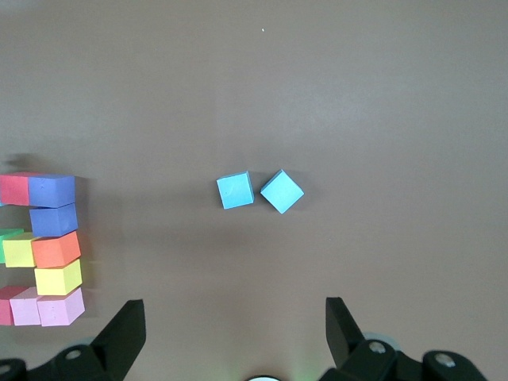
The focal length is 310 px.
To have a horizontal scan of the image reach the light blue block at (x=281, y=190) only after the purple block at (x=57, y=309), should it begin at the right or left edge?
A: right B: left

B: left

Would the carried block at (x=59, y=221) be cut away before the middle if you cropped the photo bit by bit from its left side?
A: no B: yes

B: yes

